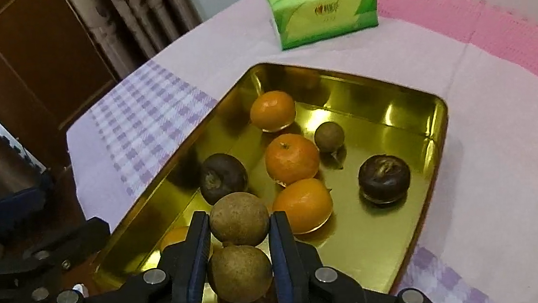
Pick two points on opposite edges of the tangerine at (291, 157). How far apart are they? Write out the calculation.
Physical size ≈ 4.0 cm
Edges: (265, 166), (317, 149)
Size in the image = √((317 − 265)² + (166 − 149)²) = 55 px
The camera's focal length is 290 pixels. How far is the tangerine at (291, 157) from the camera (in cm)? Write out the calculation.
Depth = focal length × physical size / size in the image = 290 × 4.0 / 55 = 21.1 cm
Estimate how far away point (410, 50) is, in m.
0.274
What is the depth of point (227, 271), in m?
0.100
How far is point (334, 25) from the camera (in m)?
0.321
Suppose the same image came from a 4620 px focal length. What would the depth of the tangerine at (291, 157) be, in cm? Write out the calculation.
Depth = focal length × physical size / size in the image = 4620 × 4.0 / 55 = 336.0 cm
